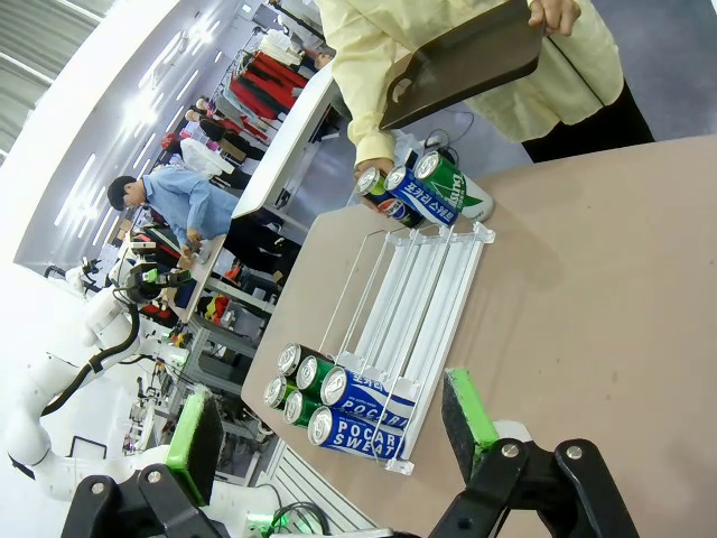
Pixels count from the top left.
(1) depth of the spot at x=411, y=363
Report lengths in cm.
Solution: 62
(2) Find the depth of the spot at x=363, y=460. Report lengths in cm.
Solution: 61
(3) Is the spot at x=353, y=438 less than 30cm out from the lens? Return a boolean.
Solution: false
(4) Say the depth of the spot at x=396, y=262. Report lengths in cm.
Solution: 77
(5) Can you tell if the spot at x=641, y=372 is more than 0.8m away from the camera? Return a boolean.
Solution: false
